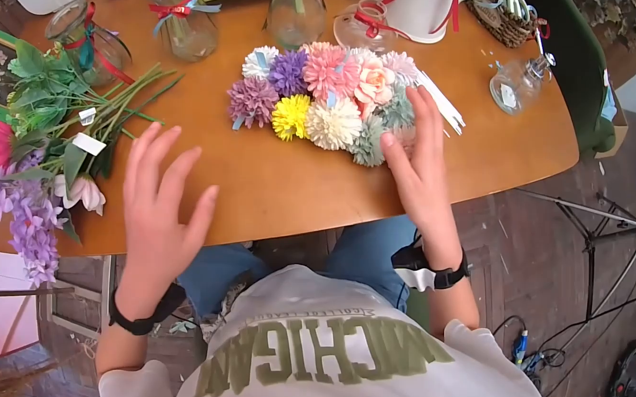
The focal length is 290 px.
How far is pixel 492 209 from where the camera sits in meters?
1.199

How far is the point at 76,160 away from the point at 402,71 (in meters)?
0.428

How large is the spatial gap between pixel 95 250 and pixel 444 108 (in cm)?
53.8

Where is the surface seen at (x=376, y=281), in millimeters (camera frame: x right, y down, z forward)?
(121, 168, 568)

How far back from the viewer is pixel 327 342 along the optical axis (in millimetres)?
249

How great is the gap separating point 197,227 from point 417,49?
0.429 meters

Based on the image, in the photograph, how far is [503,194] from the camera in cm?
120.5

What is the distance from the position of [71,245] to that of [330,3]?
1.807 feet

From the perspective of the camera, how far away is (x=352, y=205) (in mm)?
361

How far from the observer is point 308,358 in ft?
0.760

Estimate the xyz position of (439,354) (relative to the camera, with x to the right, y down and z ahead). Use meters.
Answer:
(0.116, 0.143, 0.226)

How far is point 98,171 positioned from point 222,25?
29.0 cm

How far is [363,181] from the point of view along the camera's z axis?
0.364 meters

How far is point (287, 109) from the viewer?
0.329 meters

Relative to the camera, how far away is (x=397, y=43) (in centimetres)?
42.4

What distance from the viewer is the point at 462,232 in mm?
1185

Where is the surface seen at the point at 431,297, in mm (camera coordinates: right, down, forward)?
(173, 147, 398)

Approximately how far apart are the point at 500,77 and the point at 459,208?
87.7 cm
